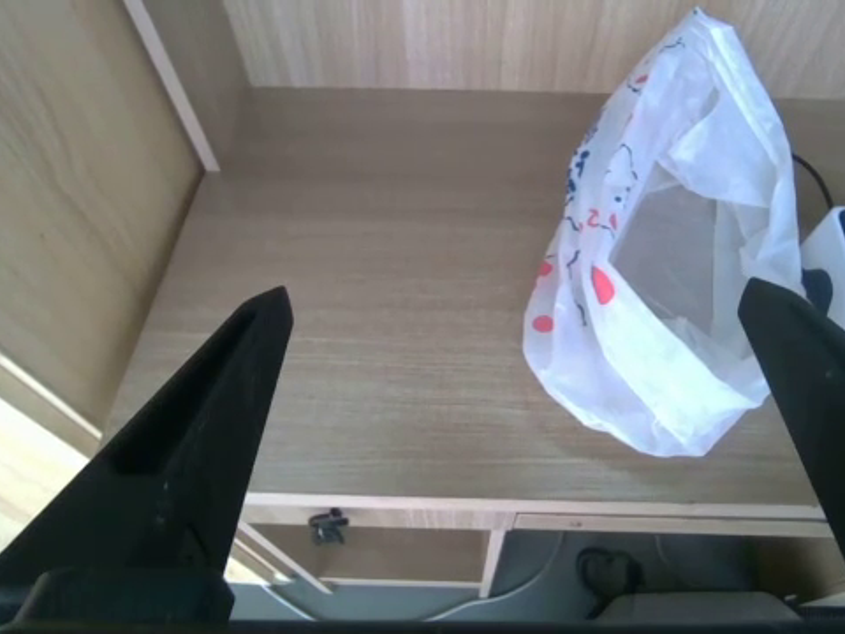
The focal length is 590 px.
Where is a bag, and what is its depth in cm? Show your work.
Location: (669, 265)
Opposite edges: (567, 198), (801, 271)
Size in pixels = sqrt((801 - 567)^2 + (271 - 198)^2) = 245 px
True size: about 20.3 cm
Distance = focal length * true size / size in pixels = 590 * 20.3 / 245 = 48.9 cm
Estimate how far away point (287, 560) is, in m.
0.763
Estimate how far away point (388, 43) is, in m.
0.602
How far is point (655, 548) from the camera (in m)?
1.037
